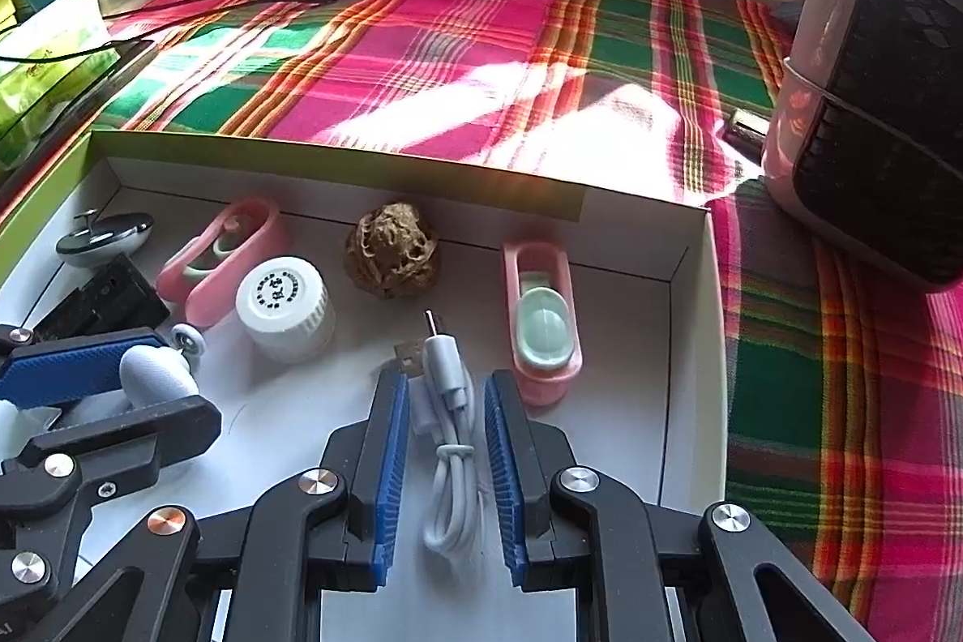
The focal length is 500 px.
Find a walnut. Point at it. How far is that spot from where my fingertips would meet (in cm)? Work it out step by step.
Where the fingertips would meet: at (445, 397), depth ~ 12.9 cm
Walnut: at (393, 259), depth ~ 13.6 cm
Forward = object depth - fingertip depth = 13.6 - 12.9 = 0.7 cm
Right of the fingertips ~ -1.4 cm
Down from the fingertips ~ -3.7 cm
Distance = sqrt(forward**2 + right**2 + down**2) = sqrt(0.7**2 + (-1.4)**2 + (-3.7)**2) = 4.0 cm
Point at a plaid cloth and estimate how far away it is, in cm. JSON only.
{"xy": [564, 80], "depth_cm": 23.3}
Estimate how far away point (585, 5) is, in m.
0.30
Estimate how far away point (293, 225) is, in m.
0.18
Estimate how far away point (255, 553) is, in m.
0.06
